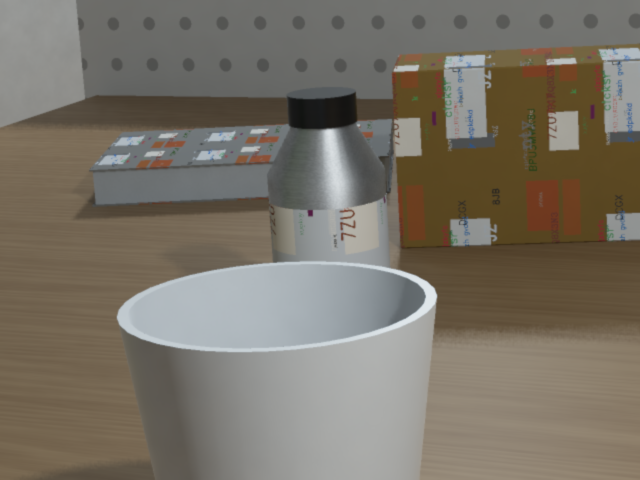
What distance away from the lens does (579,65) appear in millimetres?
916

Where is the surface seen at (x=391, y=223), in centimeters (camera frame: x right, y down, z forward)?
(4.0, -0.9, 100.7)

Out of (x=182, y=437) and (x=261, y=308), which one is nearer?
(x=182, y=437)

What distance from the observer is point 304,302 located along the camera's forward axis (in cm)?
54.1

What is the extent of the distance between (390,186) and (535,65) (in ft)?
0.65

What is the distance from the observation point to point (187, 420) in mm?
473

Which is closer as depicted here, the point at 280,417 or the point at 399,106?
the point at 280,417

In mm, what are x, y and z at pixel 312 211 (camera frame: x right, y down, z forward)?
(-3, -12, 752)

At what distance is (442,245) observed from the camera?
94.7cm

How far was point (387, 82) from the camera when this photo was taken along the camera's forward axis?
1.41m

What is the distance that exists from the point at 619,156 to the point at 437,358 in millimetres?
216

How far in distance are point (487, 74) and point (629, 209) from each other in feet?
0.34

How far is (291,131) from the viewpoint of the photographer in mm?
764

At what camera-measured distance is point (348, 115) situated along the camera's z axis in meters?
0.76

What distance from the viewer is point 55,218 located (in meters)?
1.07

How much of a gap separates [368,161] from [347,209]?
2.4cm

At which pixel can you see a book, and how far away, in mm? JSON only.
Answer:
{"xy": [205, 163], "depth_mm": 1089}
